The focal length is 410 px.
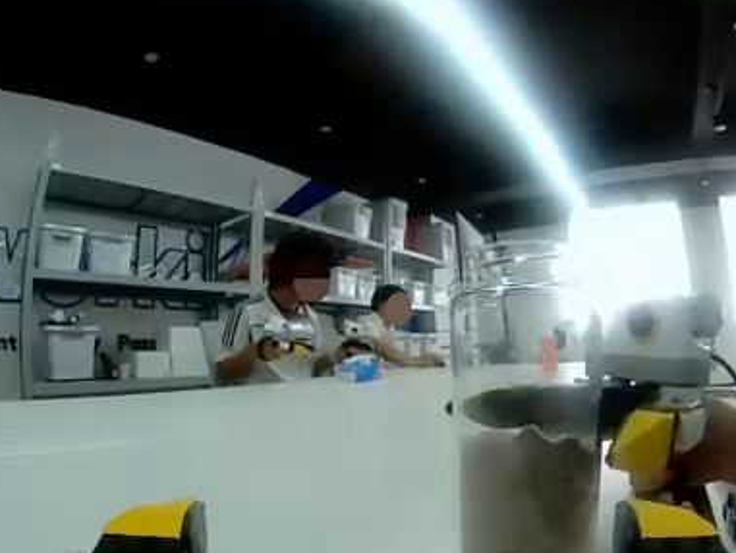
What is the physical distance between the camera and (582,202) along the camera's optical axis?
14.780ft

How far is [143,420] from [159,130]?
2771mm

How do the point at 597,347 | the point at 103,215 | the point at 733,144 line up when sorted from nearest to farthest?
1. the point at 597,347
2. the point at 103,215
3. the point at 733,144

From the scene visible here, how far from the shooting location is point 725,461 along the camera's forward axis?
18.0 centimetres

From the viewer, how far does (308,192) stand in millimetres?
3871

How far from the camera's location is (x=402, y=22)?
229.6cm

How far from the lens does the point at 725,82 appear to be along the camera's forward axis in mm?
2002

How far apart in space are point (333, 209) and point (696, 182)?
4.10 meters

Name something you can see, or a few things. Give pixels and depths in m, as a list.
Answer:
- table [339,488]: 0.334 m

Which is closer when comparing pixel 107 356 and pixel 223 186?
pixel 107 356

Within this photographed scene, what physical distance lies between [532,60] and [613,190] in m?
2.50

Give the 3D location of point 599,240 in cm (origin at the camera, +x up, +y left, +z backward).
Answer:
(50.2, -279.8, -443.5)

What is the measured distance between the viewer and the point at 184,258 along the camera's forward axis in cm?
278.7

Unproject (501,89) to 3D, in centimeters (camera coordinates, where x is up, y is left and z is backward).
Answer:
(151.4, -99.6, -290.9)

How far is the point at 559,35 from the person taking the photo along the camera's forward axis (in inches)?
86.77

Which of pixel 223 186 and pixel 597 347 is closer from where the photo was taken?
pixel 597 347

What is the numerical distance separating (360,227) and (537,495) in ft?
11.97

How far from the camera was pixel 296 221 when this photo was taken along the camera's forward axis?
3.12 meters
